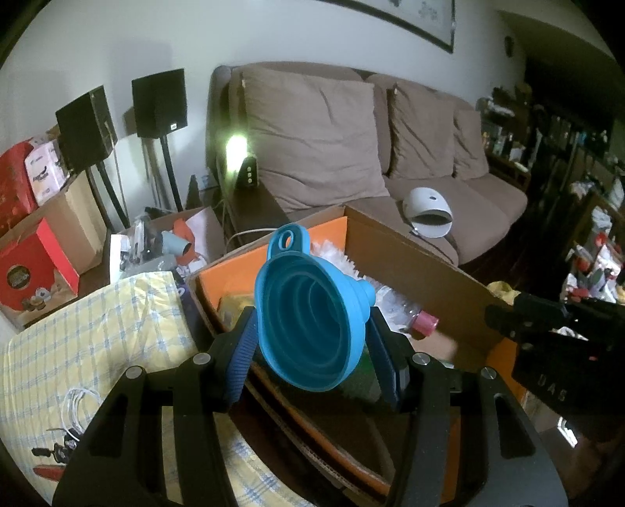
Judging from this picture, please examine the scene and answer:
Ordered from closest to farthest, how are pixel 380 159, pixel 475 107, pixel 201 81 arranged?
1. pixel 201 81
2. pixel 380 159
3. pixel 475 107

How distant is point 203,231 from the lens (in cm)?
65.3

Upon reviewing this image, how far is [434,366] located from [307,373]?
62mm

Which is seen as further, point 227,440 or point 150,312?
point 150,312

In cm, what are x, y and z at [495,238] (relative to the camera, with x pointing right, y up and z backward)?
(84.8, 6.2, -87.0)

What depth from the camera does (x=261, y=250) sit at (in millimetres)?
277

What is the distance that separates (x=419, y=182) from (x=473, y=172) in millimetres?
594

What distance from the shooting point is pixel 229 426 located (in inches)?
7.02

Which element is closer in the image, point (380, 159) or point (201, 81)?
point (201, 81)

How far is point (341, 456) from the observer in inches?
3.98

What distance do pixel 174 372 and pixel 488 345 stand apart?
0.338 metres

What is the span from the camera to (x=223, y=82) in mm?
711

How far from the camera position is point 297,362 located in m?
0.111

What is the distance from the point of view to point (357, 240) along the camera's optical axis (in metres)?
0.363

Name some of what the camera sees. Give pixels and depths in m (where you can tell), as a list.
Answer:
- open cardboard box (429, 265): 0.284 m
- yellow checked cloth (78, 343)
- blue collapsible funnel (308, 316): 0.119 m

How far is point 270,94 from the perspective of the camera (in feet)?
2.153

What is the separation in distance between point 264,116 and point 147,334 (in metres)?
0.690

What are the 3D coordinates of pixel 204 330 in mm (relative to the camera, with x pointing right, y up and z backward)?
(-133, -99, -271)
